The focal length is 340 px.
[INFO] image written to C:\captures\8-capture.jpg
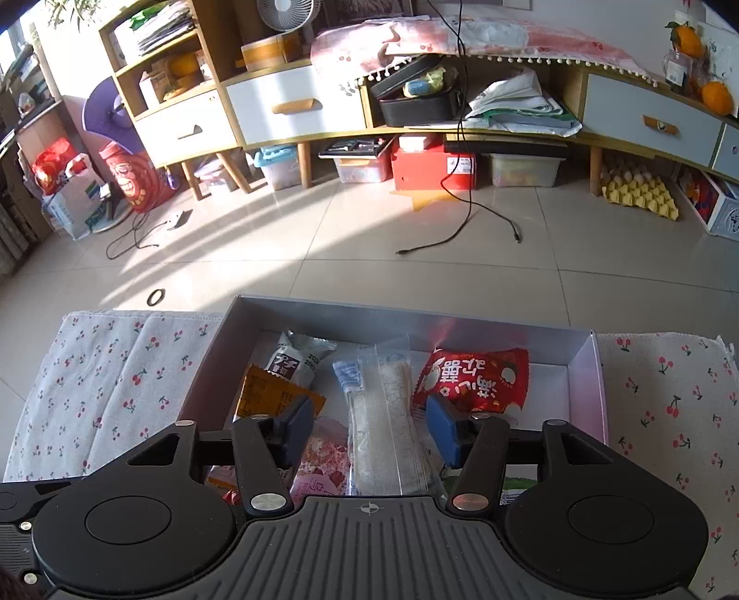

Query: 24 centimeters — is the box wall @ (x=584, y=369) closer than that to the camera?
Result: Yes.
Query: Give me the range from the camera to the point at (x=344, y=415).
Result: 21.1 centimeters.
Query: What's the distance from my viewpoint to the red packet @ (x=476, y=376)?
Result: Looks like 19.2 centimeters.
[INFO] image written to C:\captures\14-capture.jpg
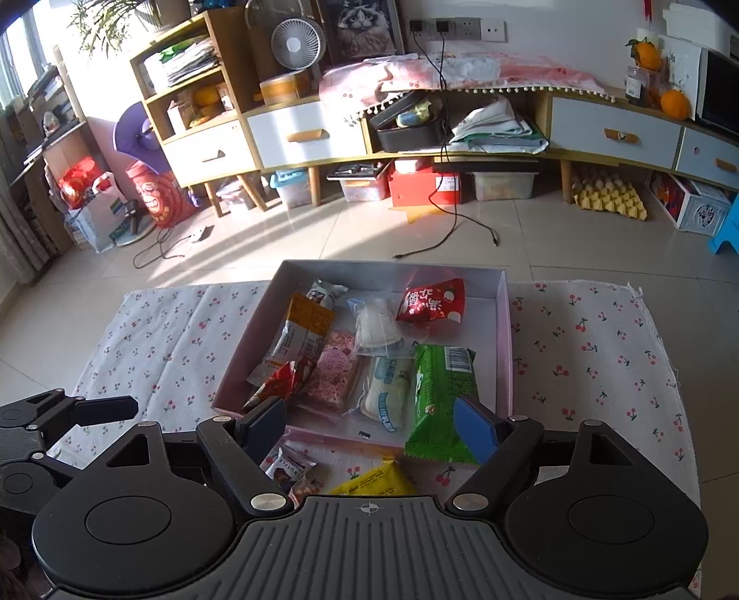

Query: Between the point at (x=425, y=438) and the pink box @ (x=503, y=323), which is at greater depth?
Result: The farther one is the pink box @ (x=503, y=323).
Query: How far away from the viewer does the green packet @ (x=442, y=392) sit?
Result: It's 24.2 centimeters away.
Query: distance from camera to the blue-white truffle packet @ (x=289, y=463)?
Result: Around 26.8 centimeters.
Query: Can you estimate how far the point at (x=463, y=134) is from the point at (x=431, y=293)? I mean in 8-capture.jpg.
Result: They're about 41.4 centimeters apart.
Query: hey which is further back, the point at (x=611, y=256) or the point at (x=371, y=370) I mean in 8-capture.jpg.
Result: The point at (x=611, y=256) is the farther one.
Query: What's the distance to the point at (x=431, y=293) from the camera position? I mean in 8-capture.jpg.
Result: The point at (x=431, y=293) sits about 69.9 centimeters away.
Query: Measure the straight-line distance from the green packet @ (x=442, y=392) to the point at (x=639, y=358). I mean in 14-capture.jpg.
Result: About 22.5 centimeters, straight-line.
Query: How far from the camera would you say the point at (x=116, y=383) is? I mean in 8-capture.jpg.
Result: Roughly 26.5 centimeters from the viewpoint.
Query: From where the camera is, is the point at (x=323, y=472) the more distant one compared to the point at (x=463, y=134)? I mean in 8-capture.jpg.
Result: No.
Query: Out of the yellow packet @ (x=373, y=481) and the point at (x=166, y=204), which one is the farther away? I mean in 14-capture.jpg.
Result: The point at (x=166, y=204) is the farther one.
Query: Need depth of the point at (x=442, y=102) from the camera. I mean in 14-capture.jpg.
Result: Its depth is about 83.5 centimeters.
